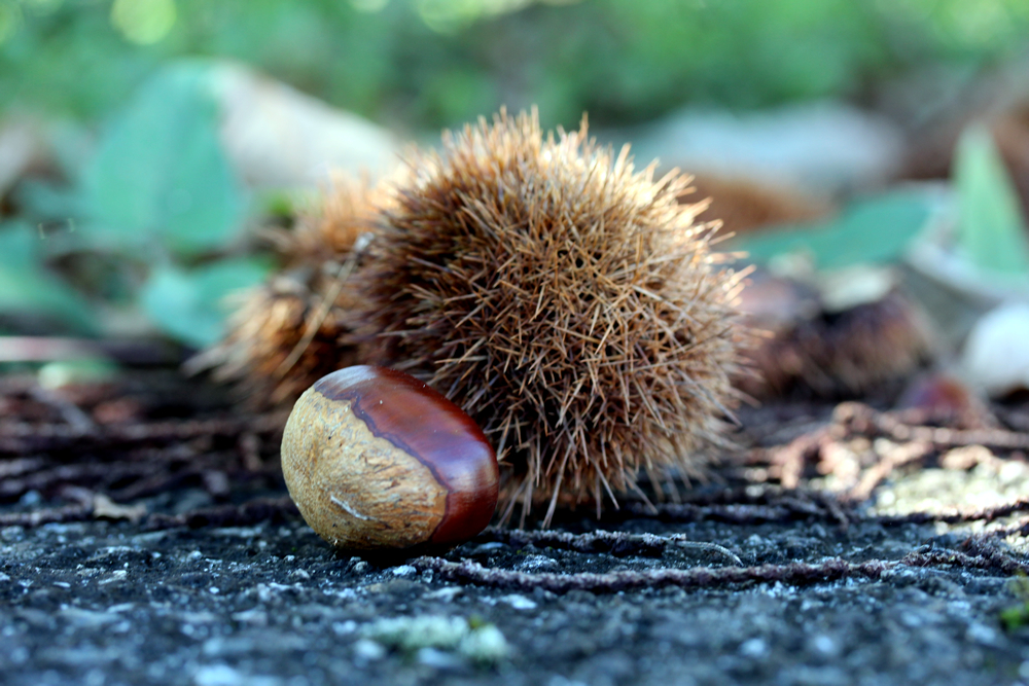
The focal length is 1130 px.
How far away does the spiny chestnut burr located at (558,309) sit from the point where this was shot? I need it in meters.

I'd estimate 0.152 m.

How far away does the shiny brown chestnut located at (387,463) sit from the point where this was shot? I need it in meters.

I'd estimate 0.139 m.

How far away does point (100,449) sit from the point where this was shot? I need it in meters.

I'd estimate 0.202 m.

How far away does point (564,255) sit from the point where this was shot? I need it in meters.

I'd estimate 0.153 m.

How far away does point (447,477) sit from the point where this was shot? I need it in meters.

I'd estimate 0.140 m.

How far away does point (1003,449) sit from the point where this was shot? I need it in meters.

I'd estimate 0.194 m.

